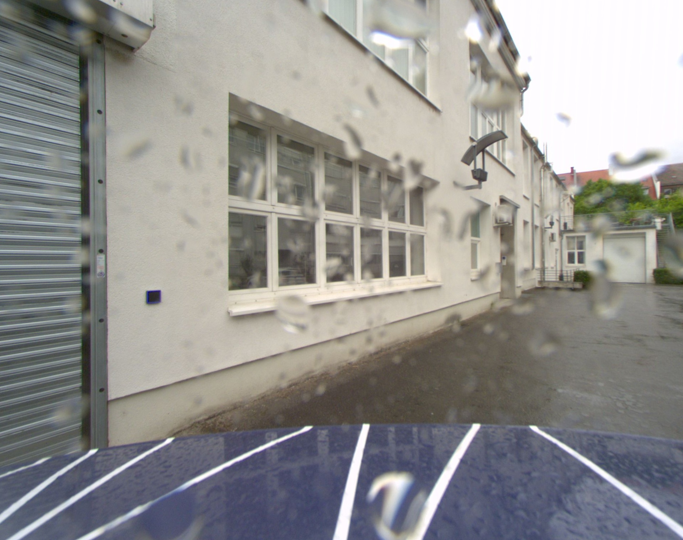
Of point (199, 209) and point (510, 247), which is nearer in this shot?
point (199, 209)

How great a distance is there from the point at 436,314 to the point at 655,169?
245 feet

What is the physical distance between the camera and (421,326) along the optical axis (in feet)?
20.5

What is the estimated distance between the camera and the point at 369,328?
16.1ft

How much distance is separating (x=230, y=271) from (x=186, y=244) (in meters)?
7.72

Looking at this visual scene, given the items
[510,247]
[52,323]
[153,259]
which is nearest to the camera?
[52,323]

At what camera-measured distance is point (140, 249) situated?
2.75 metres

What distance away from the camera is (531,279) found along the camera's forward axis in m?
16.3

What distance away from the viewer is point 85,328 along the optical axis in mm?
2451

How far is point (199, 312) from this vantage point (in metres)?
3.04

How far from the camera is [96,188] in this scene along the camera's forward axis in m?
2.46

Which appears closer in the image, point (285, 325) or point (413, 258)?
point (285, 325)

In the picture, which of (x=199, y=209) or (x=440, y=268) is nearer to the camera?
(x=199, y=209)

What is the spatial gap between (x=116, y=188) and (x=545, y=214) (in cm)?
2261

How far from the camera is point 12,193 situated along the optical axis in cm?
216

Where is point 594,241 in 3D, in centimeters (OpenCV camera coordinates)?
(1922, -211, 2304)

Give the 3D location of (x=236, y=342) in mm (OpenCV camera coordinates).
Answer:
(-996, 697, 3278)

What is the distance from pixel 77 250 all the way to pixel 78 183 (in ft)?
1.51

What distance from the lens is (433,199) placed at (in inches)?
265

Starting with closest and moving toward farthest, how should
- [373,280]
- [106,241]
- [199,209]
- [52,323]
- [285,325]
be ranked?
[52,323] → [106,241] → [199,209] → [285,325] → [373,280]

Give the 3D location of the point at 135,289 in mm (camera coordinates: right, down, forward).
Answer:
(-1574, 144, 2669)

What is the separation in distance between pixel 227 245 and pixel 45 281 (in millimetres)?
8207

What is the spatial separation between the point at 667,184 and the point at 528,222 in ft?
188
